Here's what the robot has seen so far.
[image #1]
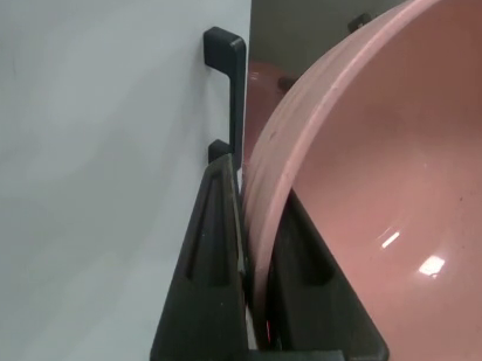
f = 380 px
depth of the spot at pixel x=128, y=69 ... 14.8 cm
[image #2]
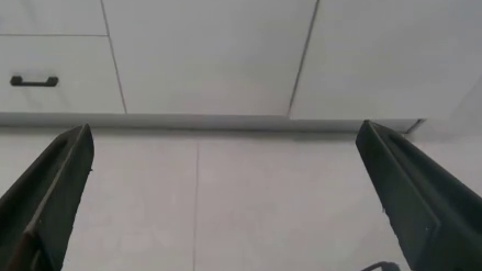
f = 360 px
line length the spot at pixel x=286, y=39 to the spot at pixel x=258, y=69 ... 8.7 cm
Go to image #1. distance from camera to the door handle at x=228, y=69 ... 18.1 cm
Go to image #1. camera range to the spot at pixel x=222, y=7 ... 17.7 cm
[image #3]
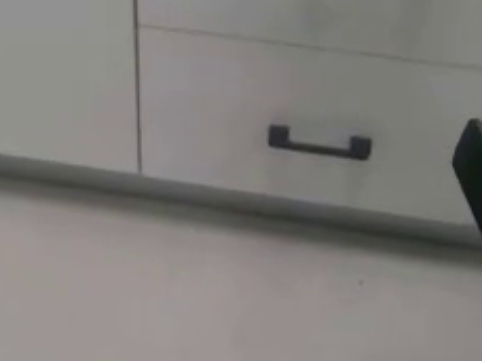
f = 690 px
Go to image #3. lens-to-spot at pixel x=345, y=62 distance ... 61.7 cm
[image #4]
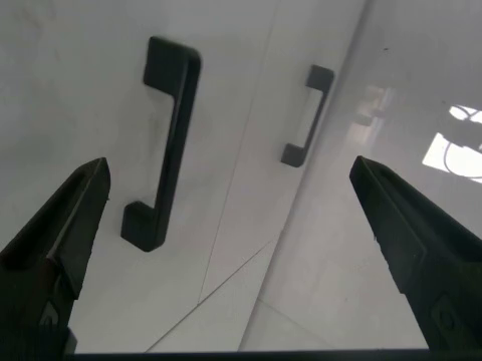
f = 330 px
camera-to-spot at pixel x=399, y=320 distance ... 53.6 cm
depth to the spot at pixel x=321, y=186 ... 56.1 cm
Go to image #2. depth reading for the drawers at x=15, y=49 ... 68.5 cm
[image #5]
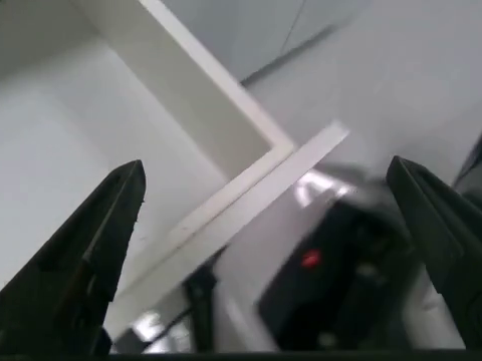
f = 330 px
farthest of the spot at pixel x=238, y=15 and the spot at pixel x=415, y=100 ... the spot at pixel x=415, y=100
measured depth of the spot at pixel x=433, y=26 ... 101.2 cm
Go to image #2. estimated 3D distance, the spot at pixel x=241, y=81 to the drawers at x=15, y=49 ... 46.8 cm
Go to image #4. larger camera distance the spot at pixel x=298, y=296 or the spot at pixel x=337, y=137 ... the spot at pixel x=298, y=296
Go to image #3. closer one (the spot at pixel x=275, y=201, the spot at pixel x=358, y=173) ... the spot at pixel x=358, y=173
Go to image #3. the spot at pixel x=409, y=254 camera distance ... 87.7 cm
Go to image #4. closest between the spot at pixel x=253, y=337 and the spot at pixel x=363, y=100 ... the spot at pixel x=363, y=100
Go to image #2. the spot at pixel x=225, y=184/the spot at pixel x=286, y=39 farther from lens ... the spot at pixel x=225, y=184
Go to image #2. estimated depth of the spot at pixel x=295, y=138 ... 98.0 cm
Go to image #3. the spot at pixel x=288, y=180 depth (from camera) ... 75.1 cm
